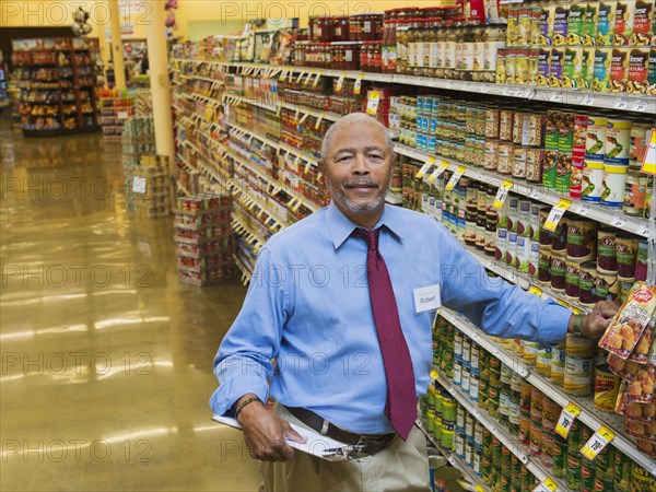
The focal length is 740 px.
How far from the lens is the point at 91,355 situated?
19.7 ft

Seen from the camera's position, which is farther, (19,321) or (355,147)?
(19,321)

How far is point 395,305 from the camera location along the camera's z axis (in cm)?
225

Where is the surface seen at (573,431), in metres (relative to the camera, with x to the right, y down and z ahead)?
(0.90, 0.68, 2.73)

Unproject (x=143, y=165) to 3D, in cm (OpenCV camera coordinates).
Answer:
(-276, -121, 1112)

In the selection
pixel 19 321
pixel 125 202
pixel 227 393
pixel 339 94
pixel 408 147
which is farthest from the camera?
pixel 125 202

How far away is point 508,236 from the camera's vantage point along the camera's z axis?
3.13 metres

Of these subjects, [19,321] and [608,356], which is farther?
[19,321]

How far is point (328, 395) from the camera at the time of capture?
2221 mm

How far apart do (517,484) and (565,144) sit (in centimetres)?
153

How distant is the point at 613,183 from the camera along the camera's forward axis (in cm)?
242

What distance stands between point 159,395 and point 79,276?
131 inches

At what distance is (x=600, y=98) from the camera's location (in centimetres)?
233

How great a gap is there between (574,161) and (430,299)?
0.78 m

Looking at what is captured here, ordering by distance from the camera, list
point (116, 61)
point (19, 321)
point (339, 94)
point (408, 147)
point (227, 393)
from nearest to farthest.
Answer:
point (227, 393) → point (408, 147) → point (339, 94) → point (19, 321) → point (116, 61)

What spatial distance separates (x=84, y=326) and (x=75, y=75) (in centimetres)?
1735

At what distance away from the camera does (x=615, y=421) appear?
2.46 metres

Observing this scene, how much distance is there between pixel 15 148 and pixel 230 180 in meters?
12.6

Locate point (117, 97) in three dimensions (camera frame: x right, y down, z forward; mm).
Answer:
(-5269, -3709, 18547)

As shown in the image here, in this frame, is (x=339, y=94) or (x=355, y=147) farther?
(x=339, y=94)

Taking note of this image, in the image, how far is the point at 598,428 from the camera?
8.03 ft

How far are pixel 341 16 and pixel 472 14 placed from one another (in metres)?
1.83

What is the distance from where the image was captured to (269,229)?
23.0ft
